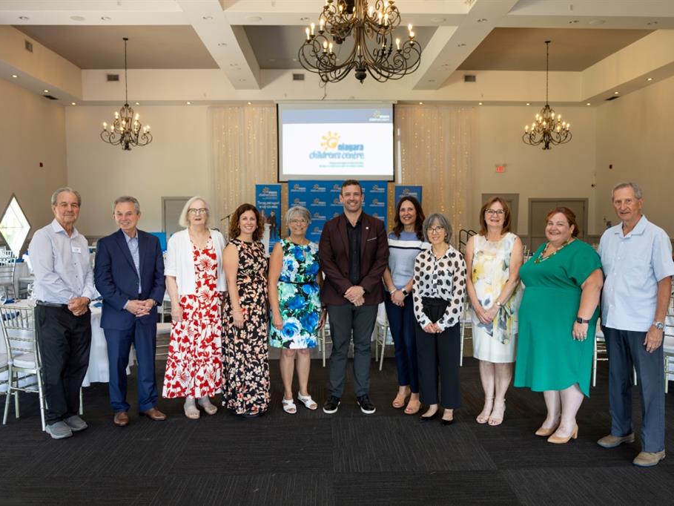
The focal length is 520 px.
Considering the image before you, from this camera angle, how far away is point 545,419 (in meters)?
3.98

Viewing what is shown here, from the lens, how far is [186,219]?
398cm

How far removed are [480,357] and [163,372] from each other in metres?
3.34

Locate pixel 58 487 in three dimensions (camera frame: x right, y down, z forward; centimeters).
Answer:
(-160, 135, 301)

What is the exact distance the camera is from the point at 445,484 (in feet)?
9.95

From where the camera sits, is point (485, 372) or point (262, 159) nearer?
point (485, 372)

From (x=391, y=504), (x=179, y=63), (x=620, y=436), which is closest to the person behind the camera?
(x=391, y=504)

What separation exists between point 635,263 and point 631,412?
40.4 inches

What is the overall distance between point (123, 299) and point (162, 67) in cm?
947

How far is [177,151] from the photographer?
42.0 feet

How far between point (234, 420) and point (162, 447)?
24.4 inches

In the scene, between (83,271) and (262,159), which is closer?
(83,271)

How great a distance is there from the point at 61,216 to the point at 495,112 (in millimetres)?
11330

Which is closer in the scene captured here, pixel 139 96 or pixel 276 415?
pixel 276 415

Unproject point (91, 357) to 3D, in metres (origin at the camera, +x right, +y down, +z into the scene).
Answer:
(-2.16, 0.92, 4.61)

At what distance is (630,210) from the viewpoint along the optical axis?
3254mm

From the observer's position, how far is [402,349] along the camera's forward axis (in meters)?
4.17

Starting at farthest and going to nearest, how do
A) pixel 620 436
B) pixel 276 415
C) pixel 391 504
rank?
pixel 276 415 > pixel 620 436 > pixel 391 504

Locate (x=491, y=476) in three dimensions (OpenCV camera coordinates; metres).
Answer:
(0.93, 1.34, 3.11)

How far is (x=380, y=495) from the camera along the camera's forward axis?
9.53 feet

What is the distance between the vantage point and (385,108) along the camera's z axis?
39.7ft

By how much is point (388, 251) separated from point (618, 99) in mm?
10712

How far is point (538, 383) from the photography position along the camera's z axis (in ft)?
11.4
